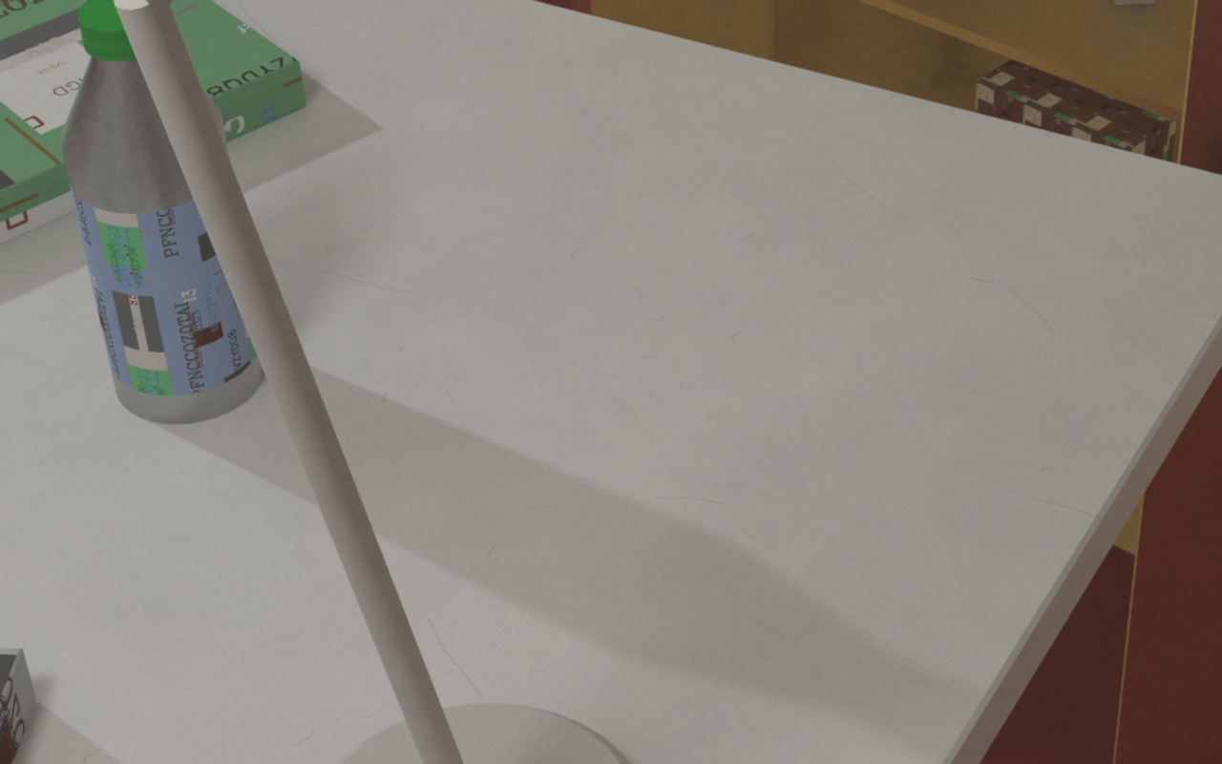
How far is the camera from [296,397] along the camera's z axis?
679 mm

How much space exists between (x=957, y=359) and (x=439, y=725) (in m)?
0.34

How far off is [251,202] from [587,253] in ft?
0.53

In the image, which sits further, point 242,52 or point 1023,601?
point 242,52

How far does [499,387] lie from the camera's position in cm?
103.0

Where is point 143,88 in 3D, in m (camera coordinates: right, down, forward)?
(-0.174, -0.109, 0.941)

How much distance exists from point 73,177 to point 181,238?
4.7 cm

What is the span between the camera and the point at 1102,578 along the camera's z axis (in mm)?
2140

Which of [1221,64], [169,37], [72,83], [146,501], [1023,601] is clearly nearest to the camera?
[169,37]

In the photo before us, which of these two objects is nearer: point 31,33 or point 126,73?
point 126,73

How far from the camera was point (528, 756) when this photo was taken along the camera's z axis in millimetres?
847

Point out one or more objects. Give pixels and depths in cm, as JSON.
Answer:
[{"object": "bottle", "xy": [150, 244], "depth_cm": 96.6}]

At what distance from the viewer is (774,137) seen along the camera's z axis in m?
1.16

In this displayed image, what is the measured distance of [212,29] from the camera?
3.978 ft

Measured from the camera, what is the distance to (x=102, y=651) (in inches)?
36.29

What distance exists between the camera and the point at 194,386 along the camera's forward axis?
3.316 ft

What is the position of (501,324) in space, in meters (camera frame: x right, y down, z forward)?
(-0.046, -0.024, 1.063)

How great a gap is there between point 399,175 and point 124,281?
205mm
